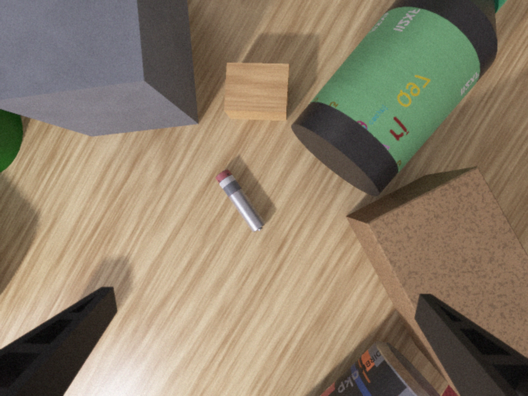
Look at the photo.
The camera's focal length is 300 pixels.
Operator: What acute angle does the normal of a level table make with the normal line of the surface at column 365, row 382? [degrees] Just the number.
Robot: 67
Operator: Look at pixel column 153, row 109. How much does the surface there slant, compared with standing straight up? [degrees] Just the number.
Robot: 0
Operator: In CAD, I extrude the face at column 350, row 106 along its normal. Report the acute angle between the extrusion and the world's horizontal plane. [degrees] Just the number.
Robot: 69
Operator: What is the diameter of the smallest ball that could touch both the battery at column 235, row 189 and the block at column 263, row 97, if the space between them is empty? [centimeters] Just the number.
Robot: 3.5
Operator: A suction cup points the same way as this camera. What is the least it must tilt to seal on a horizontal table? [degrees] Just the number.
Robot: 5
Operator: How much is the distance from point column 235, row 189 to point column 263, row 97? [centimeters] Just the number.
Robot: 5.9
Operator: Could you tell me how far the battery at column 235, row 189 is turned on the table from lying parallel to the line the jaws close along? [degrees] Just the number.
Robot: 54
